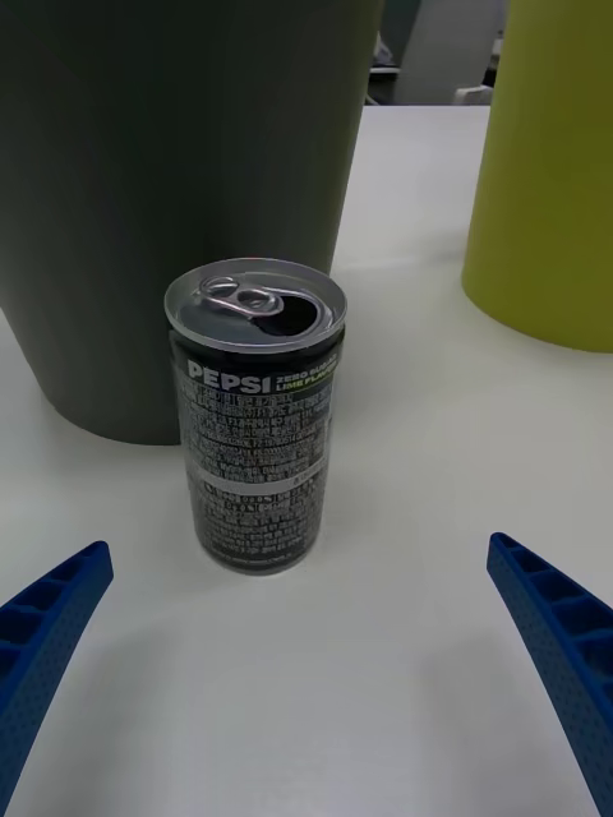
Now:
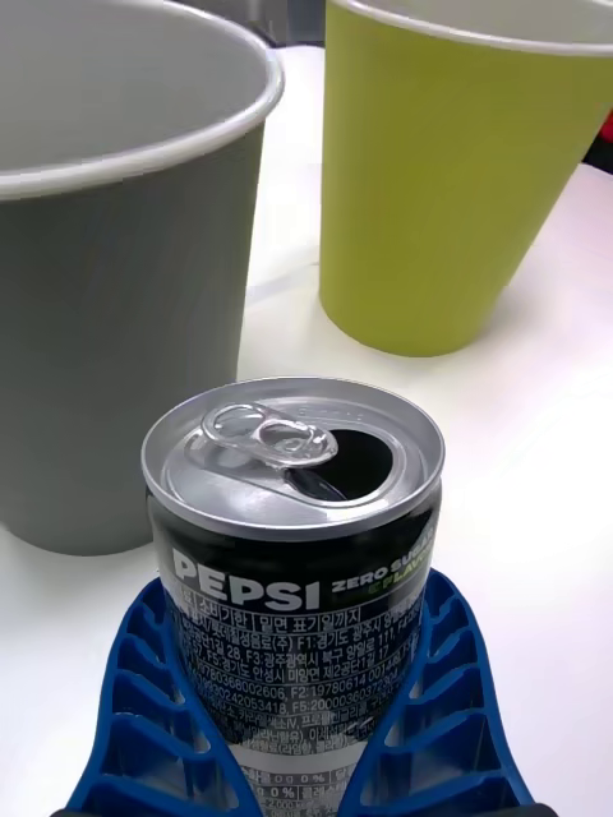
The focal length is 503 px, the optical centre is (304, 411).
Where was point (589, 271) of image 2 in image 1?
out of view
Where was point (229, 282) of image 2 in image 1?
[322, 35]
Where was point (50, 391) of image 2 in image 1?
[65, 97]
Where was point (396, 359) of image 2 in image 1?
[541, 344]
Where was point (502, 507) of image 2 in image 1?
out of view
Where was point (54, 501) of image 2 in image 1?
[74, 324]
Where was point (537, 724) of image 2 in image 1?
out of view
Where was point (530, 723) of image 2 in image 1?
out of view
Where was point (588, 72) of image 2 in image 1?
out of view
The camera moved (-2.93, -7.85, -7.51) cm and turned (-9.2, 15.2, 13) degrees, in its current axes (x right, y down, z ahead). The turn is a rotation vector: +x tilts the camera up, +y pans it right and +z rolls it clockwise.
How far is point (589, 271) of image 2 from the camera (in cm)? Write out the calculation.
In image 1: out of view, so can't triangulate
Estimated depth ≈ 53.3 cm
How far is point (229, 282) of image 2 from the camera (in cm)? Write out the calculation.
In image 1: (322, 35)
Lens distortion: small
Without the rotation = (322, 35) rotated by (9.2, -15.2, -13) degrees = (64, -112)
Shift in y = -112 - 282 = -394 px
Pixels from centre = -112 - 411 = -523 px
Depth = (focal length · move down - pixels from centre · move ahead) / shift = (503 · (-7.85) - (-523) · (-7.51)) / (-394) = (-3948.55 - 3927.73) / (-394) = -7876.28 / (-394) = 20.0 cm
